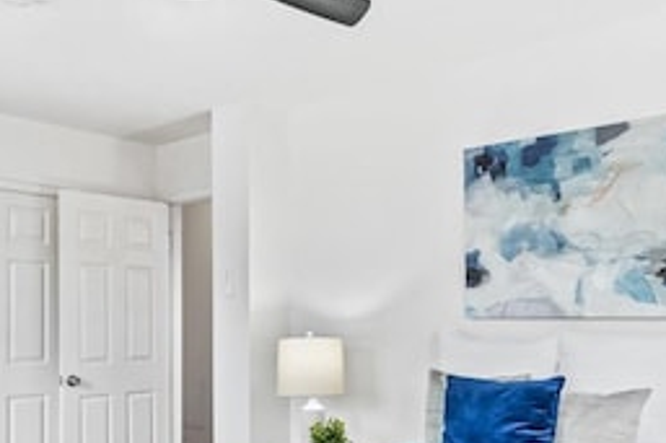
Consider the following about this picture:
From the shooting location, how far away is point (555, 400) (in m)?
2.71

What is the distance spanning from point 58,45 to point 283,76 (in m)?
1.06

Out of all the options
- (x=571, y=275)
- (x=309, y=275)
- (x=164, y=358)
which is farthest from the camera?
(x=164, y=358)

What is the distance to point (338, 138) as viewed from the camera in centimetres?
433

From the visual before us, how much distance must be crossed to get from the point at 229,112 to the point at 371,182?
92cm

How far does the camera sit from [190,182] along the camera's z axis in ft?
17.2

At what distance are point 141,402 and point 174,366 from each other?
14.0 inches

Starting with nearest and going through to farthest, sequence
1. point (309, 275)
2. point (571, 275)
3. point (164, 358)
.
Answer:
point (571, 275), point (309, 275), point (164, 358)

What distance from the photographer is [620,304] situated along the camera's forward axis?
318 cm

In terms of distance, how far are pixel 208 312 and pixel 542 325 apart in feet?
13.7

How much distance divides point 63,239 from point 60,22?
5.71ft

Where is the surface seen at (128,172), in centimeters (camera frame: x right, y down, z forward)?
(-134, -30, 526)

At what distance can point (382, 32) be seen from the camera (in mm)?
3466

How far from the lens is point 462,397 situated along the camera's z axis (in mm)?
2867

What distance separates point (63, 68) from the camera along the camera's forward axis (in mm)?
3848

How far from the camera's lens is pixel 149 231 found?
204 inches

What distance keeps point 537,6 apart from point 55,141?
2.98 metres

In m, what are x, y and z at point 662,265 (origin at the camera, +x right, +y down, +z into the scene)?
(1.25, 0.18, 3.10)

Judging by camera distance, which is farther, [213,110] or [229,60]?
[213,110]

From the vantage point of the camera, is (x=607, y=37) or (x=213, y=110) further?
(x=213, y=110)

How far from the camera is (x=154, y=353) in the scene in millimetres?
5137

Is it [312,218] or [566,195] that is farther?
[312,218]

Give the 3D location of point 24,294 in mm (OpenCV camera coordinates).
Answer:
(-1825, 438, 4642)
